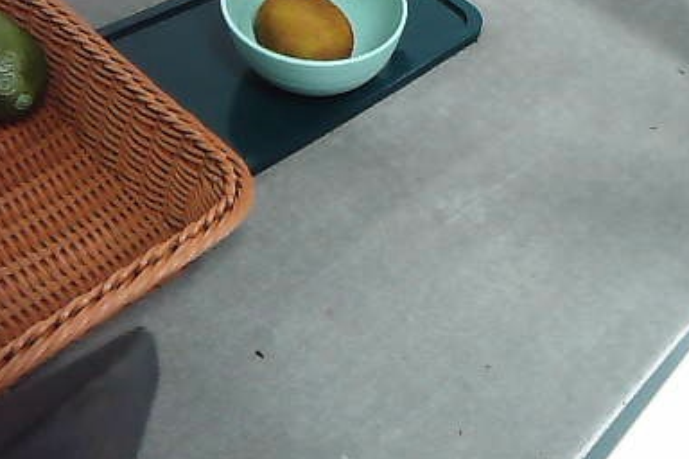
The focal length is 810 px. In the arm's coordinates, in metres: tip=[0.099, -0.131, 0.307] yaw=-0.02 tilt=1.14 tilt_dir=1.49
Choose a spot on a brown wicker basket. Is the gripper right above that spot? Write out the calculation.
Brown wicker basket: pixel (79, 203)
Going straight down, the gripper lands: below the picture
Gap right in the picture ~ -0.184 m
Gap up in the picture ~ 0.239 m
Picture right, in the arm's axes = (cos(yaw), sin(yaw)) = (cos(-0.02), sin(-0.02)) = (1.000, -0.020)
Picture up, in the arm's axes = (-sin(yaw), cos(yaw)) = (0.020, 1.000)
Move = gap right * picture right + gap up * picture up = -0.184 * (1.000, -0.020) + 0.239 * (0.020, 1.000) = (-0.179, 0.243) m
Goal = tip + move = (0.099, -0.131) + (-0.179, 0.243) = (-0.080, 0.112) m
Length of the move = sqrt((-0.179)**2 + 0.243**2) = 0.302 m
Lined up (within 0.02 m)? 0.302 >= 0.02, so no
